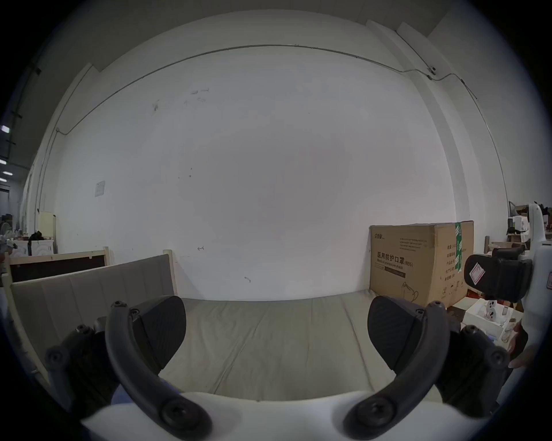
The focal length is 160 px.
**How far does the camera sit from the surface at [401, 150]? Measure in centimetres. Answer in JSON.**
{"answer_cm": 113.6}

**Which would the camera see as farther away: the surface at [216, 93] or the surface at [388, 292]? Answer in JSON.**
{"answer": "surface at [216, 93]"}

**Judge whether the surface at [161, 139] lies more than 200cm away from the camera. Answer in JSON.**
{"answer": false}

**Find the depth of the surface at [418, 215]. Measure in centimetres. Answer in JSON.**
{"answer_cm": 112.6}

